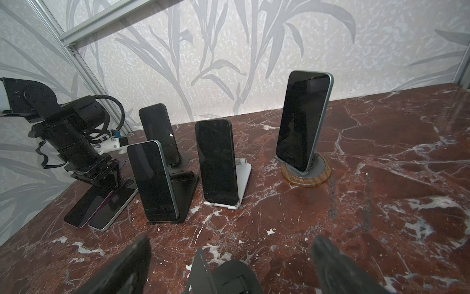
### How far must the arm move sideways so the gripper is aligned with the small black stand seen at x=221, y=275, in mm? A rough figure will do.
9 mm to the left

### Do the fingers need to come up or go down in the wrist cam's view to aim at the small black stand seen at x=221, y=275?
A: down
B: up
A

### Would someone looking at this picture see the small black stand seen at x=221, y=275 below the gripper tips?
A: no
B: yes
B

